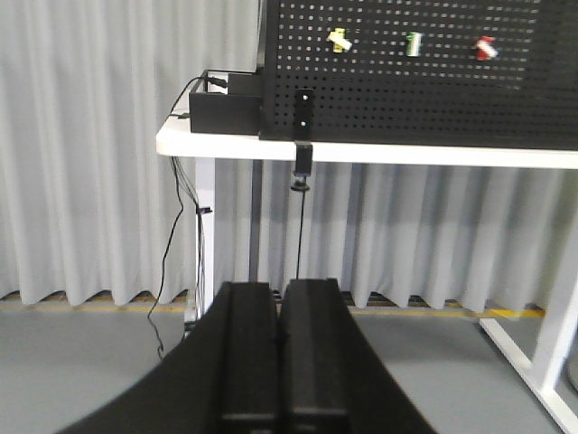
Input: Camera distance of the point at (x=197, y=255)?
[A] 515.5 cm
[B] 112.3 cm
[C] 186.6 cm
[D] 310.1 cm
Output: [B]
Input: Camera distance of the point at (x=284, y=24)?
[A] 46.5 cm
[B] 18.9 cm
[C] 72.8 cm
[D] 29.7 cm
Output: [C]
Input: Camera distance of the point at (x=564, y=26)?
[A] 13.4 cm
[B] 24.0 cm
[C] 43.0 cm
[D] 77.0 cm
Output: [D]
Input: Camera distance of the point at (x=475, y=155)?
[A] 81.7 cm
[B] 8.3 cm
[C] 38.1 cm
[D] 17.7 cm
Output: [A]
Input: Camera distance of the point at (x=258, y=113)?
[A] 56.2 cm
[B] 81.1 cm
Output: [B]
